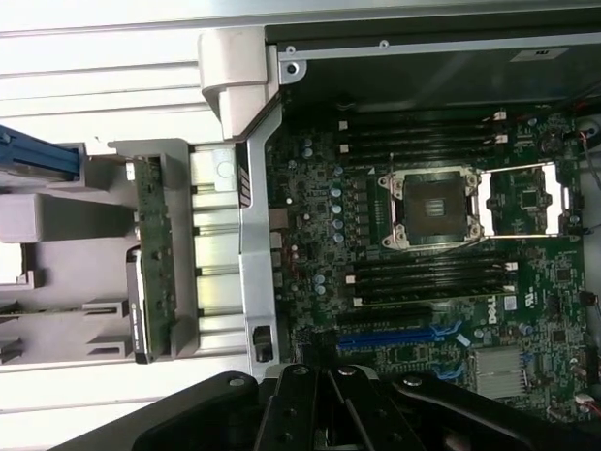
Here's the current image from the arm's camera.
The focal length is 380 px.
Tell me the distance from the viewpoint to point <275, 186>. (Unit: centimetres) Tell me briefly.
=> Depth: 35.0 cm.
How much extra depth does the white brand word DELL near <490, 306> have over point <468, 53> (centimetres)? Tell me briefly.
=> 14.6 cm behind.
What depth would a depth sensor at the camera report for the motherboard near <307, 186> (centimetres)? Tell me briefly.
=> 35.1 cm, roughly.
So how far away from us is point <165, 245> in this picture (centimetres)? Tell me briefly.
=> Point <165, 245> sits about 32.8 cm away.
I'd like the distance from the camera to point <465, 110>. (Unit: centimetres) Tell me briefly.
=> Close to 35.2 cm.
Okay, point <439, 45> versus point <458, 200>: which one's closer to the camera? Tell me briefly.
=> That's point <439, 45>.
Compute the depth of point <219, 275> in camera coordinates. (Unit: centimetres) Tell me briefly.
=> Its depth is about 36.9 cm.
